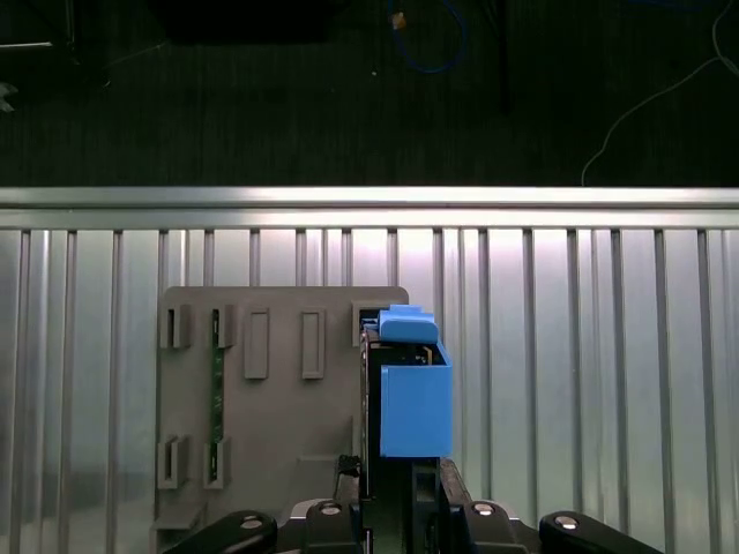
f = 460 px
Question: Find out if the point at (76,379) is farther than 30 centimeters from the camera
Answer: yes

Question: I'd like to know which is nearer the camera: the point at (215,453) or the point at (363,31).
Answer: the point at (215,453)

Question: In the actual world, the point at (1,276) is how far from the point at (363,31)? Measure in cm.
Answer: roughly 112.7 centimeters

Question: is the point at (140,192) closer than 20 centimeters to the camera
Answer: no

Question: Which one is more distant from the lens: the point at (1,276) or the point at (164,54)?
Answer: the point at (164,54)

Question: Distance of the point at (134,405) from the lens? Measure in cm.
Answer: roughly 38.5 centimeters

